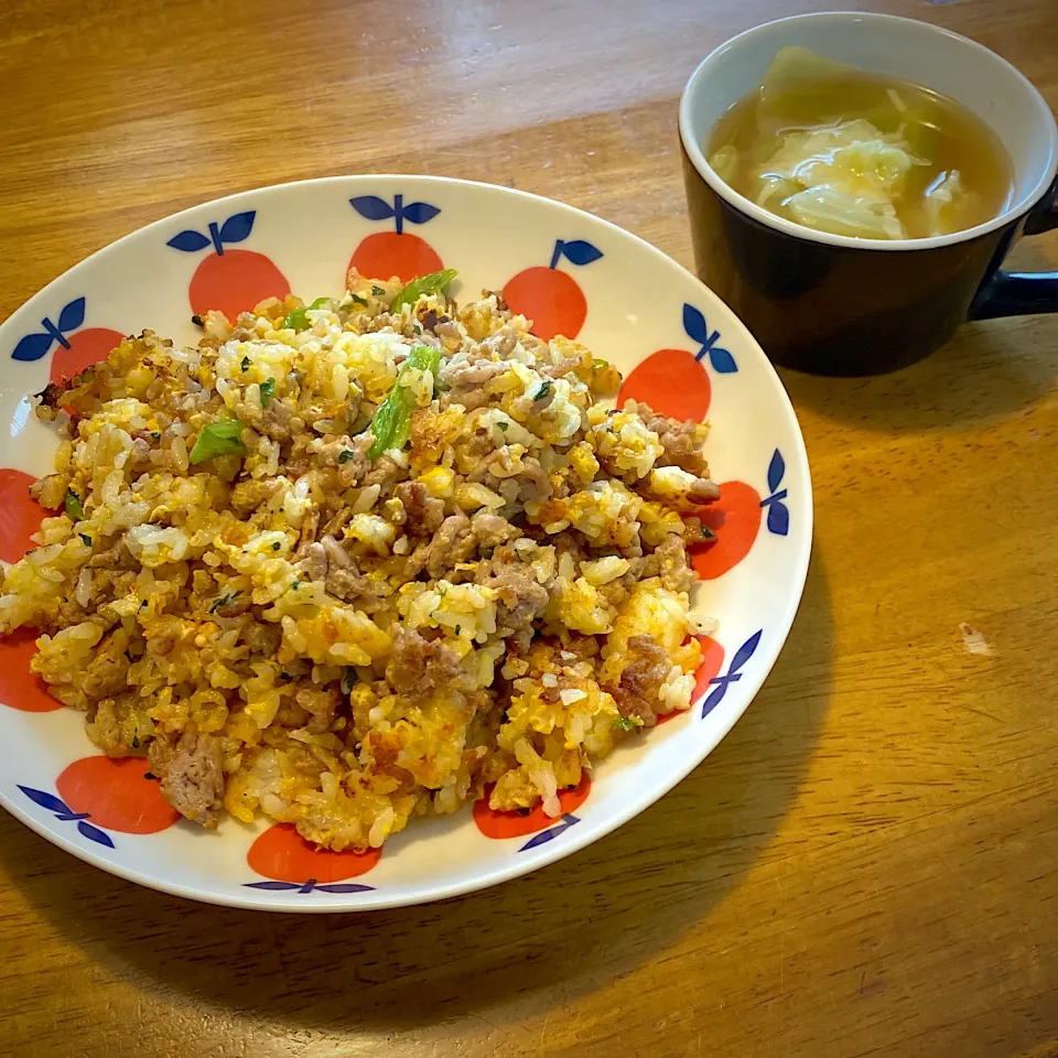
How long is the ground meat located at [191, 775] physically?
2.6 centimetres
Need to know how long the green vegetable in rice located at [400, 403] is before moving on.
3.7 centimetres
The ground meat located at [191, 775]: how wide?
1.7 centimetres
